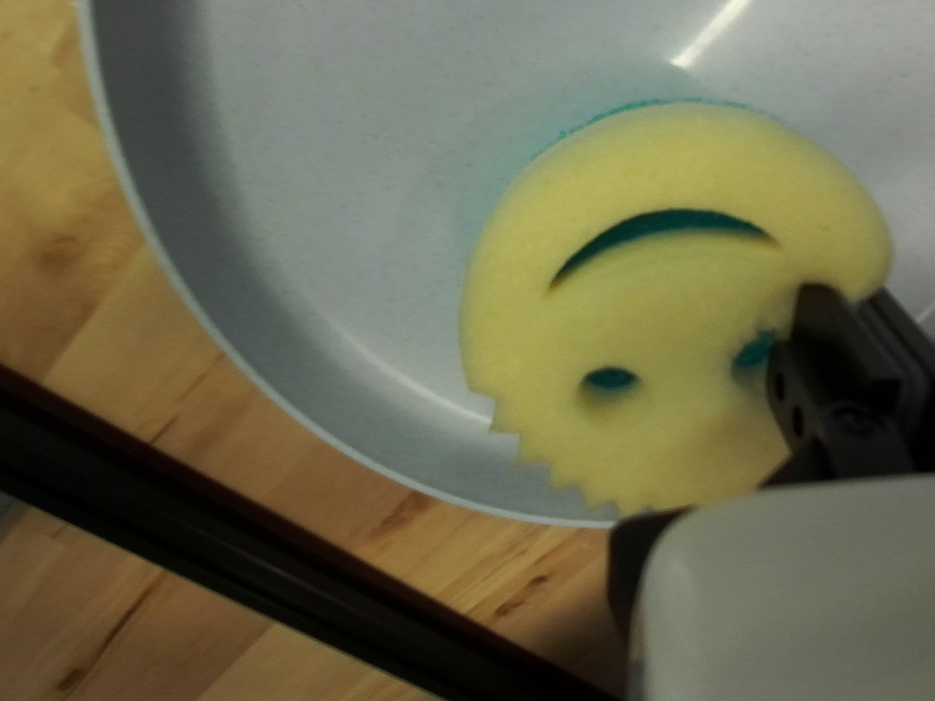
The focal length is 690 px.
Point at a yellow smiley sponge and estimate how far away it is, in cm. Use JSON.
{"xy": [664, 227], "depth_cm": 14.5}
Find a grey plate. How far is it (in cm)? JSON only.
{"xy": [326, 125], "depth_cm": 16.6}
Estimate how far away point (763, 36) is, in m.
0.167
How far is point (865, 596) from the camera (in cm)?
6.6
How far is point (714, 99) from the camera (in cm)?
17.3
